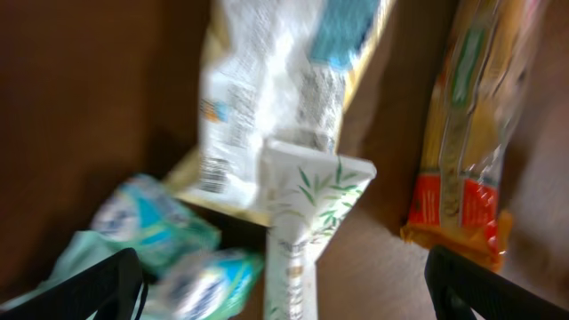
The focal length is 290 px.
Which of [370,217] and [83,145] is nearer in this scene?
[83,145]

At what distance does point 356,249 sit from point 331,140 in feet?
0.37

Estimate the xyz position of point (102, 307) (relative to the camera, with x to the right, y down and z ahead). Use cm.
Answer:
(-5.0, 4.0, 7.8)

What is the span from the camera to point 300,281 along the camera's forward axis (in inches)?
7.86

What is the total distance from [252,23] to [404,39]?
0.506 ft

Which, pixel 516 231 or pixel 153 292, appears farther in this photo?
pixel 516 231

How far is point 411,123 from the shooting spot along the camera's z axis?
0.27 m

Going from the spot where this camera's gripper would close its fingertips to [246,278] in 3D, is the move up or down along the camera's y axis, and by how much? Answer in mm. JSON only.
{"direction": "down", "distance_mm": 49}

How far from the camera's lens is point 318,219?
19.3 centimetres

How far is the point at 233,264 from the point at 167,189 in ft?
0.23

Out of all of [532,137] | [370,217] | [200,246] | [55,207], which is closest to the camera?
[200,246]

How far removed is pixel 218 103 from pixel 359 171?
0.351 feet

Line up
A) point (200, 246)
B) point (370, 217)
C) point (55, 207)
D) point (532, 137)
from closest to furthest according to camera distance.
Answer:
point (200, 246) → point (55, 207) → point (370, 217) → point (532, 137)

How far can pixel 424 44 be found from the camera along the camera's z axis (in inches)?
10.71

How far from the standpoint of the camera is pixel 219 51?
0.19m

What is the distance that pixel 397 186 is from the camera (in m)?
0.27

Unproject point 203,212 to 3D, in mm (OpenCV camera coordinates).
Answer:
(-69, 43, 240)

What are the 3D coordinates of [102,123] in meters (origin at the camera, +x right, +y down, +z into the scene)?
(-0.143, -0.029, 0.223)

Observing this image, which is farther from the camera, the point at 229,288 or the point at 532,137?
the point at 532,137

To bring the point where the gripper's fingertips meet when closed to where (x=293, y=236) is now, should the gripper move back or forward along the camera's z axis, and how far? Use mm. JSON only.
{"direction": "forward", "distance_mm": 99}

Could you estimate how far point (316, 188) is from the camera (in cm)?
19.7

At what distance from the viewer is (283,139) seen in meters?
0.22

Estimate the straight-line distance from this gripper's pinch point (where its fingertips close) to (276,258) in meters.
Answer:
0.11

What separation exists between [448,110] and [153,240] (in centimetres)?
25.1

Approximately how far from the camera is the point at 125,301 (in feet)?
0.28

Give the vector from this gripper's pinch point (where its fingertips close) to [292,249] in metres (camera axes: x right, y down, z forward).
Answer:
(0.006, 0.026, 0.099)

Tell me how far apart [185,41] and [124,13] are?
1.91 inches
